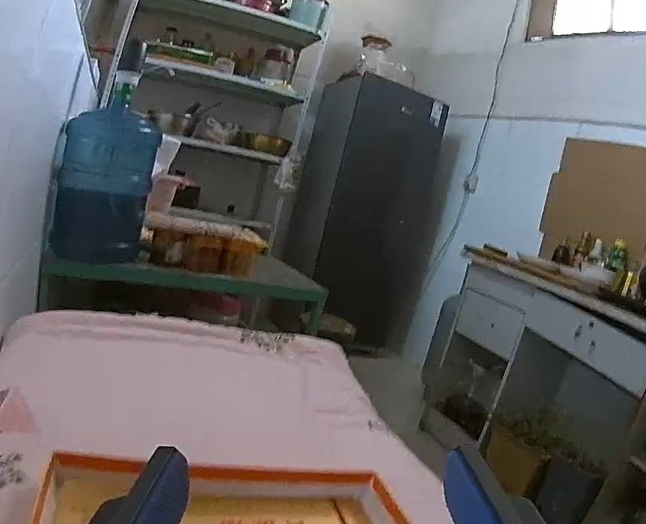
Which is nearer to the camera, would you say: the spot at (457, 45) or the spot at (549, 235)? spot at (549, 235)
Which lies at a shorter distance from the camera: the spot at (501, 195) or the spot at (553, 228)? spot at (553, 228)
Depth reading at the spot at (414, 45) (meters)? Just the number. 2.88
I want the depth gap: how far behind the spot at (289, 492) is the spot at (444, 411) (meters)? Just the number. 1.37
